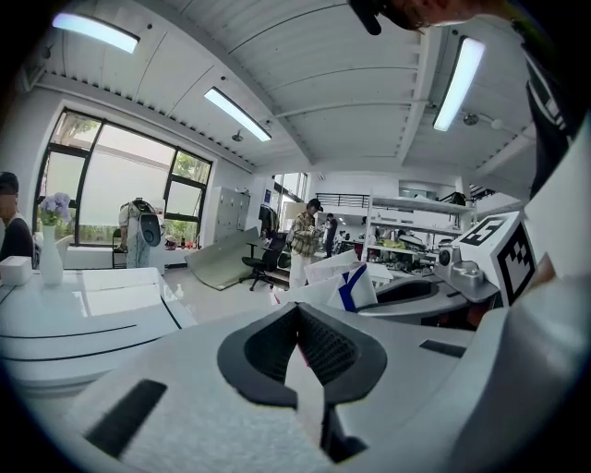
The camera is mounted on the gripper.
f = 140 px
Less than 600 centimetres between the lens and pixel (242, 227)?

yes

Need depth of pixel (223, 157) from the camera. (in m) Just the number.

3.038

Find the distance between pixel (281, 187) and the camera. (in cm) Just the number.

518.2

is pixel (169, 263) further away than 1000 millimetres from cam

yes

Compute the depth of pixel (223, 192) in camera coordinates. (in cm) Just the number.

281.1

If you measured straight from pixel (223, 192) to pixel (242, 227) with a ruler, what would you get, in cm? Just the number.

100.5

